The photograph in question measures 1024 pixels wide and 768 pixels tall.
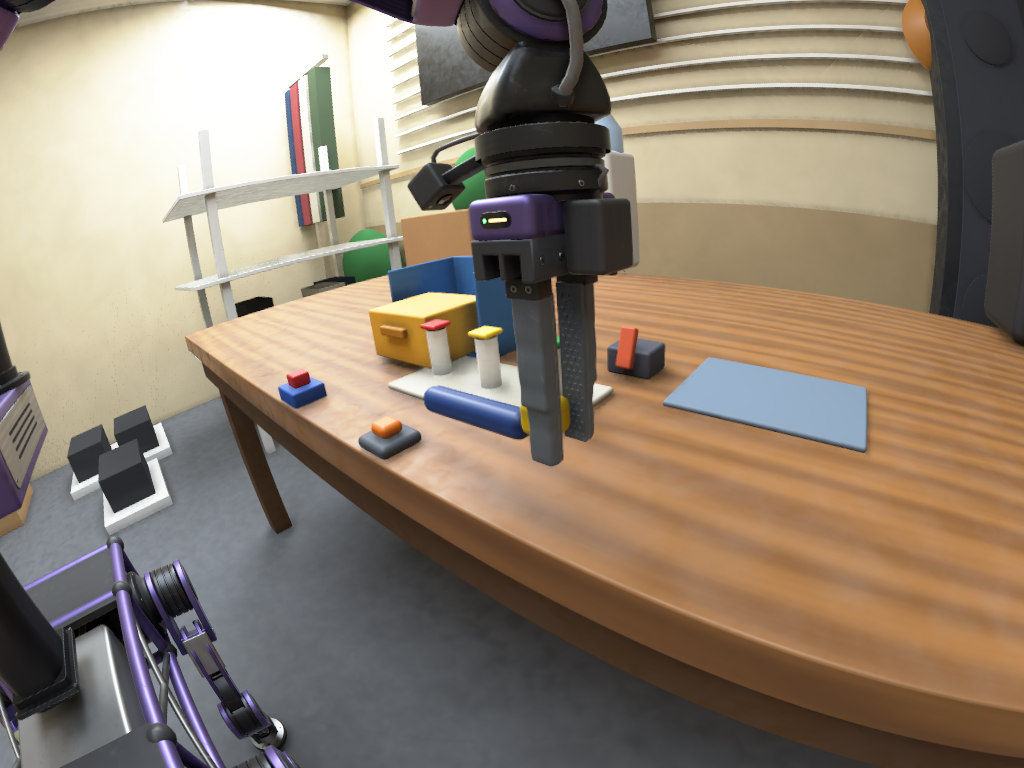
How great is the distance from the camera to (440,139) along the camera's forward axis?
2.581 metres

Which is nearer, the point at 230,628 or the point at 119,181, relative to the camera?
the point at 230,628

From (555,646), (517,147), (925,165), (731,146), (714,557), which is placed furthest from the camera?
(731,146)

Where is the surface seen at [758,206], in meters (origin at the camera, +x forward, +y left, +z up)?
(1.600, -1.026, 0.739)

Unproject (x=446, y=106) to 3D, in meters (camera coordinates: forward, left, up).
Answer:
(2.498, 0.416, 1.763)

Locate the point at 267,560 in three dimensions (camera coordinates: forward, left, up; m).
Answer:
(1.295, 0.821, -0.593)

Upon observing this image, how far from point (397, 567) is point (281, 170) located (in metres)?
2.969

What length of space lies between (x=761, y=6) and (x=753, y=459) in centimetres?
200.7

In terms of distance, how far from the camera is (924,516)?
0.771 ft

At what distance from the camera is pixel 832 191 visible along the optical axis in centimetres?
137.4

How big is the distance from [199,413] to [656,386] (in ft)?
10.089

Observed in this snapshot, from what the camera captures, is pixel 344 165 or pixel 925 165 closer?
pixel 925 165

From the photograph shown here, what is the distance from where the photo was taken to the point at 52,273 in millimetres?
1721

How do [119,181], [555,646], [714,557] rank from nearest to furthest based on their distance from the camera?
[714,557] < [555,646] < [119,181]

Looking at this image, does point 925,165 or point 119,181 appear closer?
point 925,165

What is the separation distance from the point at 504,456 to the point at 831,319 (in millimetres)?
710

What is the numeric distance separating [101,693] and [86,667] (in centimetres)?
6.5

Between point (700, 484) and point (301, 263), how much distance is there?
135.93 inches

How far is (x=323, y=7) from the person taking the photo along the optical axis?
2.581 metres

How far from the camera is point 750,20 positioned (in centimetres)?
126.9

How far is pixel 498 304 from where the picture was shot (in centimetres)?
63.2

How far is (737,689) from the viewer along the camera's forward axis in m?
0.236

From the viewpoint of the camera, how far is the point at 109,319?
2101 millimetres
